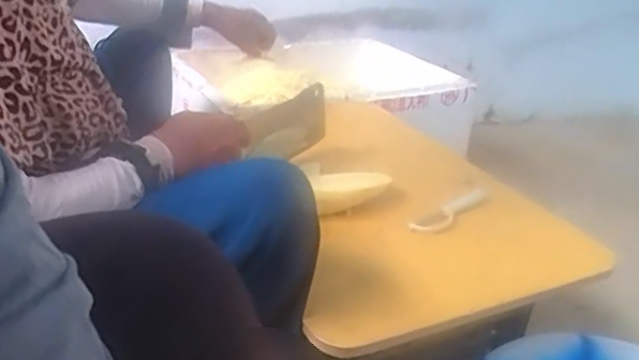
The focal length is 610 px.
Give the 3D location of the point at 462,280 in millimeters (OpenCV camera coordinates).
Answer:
(152, 107, 649)

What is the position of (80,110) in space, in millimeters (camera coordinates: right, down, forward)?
(-247, -72, 633)

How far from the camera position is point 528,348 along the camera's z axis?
823 mm

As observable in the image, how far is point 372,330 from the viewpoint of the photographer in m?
0.568

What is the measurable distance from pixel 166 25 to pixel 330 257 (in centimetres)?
52.3

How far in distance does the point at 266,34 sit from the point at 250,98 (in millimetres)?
261

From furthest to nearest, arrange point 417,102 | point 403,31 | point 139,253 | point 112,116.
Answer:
point 403,31 → point 417,102 → point 112,116 → point 139,253

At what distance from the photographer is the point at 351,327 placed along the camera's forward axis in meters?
0.566

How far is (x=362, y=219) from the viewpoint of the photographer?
75.6 cm

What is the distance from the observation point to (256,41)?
3.295ft

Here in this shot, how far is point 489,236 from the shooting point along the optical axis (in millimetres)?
781

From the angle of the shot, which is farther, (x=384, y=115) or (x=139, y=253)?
(x=384, y=115)

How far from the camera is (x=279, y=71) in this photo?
1320 millimetres

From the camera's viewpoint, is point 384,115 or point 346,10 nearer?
point 384,115

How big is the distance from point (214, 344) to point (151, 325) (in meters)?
0.039

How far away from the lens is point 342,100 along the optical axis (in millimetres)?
1187

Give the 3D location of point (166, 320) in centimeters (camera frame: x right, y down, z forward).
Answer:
(-8.9, 8.2, 35.7)

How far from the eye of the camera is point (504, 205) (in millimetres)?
847

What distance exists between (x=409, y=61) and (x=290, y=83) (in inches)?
12.28

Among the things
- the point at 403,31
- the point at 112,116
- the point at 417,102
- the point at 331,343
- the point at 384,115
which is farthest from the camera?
the point at 403,31

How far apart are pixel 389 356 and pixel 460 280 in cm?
16.0

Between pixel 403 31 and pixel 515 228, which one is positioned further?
pixel 403 31

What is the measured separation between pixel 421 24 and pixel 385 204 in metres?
0.953
